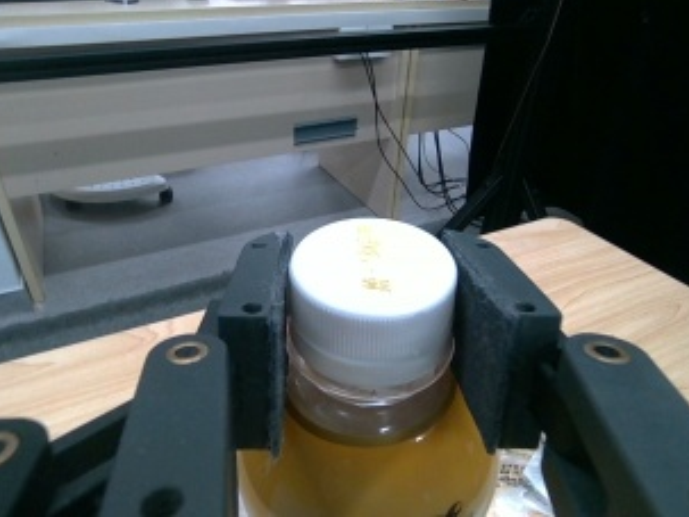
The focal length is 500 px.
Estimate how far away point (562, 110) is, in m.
1.394
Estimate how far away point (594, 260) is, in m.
0.534
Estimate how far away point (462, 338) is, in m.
0.085
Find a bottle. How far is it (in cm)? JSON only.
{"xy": [383, 454], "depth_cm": 7.8}
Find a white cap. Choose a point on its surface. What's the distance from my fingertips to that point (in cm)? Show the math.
Where the fingertips would meet: pixel (356, 276), depth ≈ 11.4 cm
White cap: pixel (371, 267), depth ≈ 8.6 cm
Forward = object depth − fingertip depth = 8.6 − 11.4 = -2.8 cm
Right of the fingertips ≈ 0.0 cm
Down from the fingertips ≈ -0.3 cm
Distance = √(forward² + right² + down²) = √((-2.8)² + 0.0² + (-0.3)²) = 2.8 cm
